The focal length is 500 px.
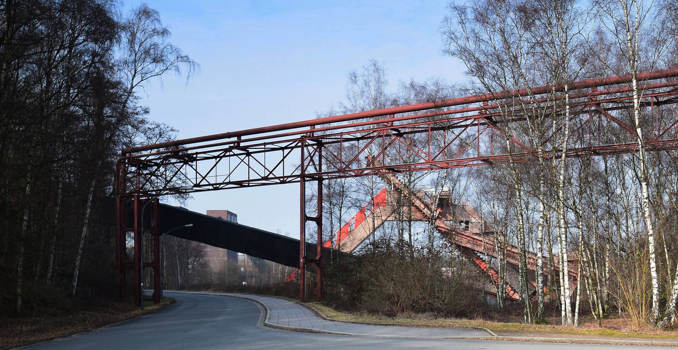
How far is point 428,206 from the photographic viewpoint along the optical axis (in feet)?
86.4

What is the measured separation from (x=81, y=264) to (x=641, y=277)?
24449 mm

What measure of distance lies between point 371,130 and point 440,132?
6548 millimetres

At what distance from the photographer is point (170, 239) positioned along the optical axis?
71125 mm

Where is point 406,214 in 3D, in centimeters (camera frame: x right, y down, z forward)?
(359, 209, 2659)

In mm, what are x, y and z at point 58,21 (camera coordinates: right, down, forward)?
(-9532, -5212, 17031)

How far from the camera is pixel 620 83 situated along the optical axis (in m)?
17.0

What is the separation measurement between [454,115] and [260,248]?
17549 millimetres

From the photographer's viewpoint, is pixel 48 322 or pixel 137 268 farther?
pixel 137 268

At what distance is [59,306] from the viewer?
20750mm

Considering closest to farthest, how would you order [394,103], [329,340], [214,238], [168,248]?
[329,340]
[394,103]
[214,238]
[168,248]

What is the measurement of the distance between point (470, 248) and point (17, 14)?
2198 centimetres

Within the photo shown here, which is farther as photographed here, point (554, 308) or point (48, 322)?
point (554, 308)

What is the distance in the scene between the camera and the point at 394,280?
58.7 ft

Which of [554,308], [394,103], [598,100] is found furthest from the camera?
[394,103]

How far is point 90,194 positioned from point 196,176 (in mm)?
5294

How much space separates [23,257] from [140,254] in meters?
9.10

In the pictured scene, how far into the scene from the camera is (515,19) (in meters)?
15.4

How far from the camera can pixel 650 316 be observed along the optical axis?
13.4 metres

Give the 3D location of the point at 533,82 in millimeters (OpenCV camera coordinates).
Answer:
(6301, -2998, 16250)

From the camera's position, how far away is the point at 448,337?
13.0 m

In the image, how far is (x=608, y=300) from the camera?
22.5m

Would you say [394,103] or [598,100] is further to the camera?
[394,103]
